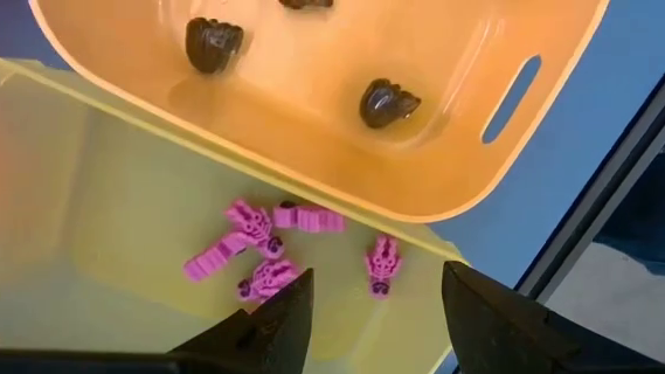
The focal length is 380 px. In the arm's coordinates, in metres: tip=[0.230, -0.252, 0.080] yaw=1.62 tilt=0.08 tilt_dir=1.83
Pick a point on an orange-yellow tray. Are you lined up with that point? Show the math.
Orange-yellow tray: at (415, 170)
Going straight down, the gripper lands at: (342, 196)
Gap right in the image ≈ 0.030 m
Gap up in the image ≈ 0.019 m
Image right, in the arm's axes = (cos(yaw), sin(yaw)) = (cos(1.62), sin(1.62)) = (-0.049, 0.999)
Image up, in the arm's axes = (-sin(yaw), cos(yaw)) = (-0.999, -0.049)
Move = gap right × image right + gap up × image up = 0.030 × (-0.049, 0.999) + 0.019 × (-0.999, -0.049) = (-0.020, 0.029) m
Target = tip + move = (0.230, -0.252) + (-0.020, 0.029) = (0.210, -0.223) m
Length of the move = √((-0.020)² + 0.029²) = 0.035 m
Lined up (within 0.02 m)? 0.035 ≥ 0.02, so no
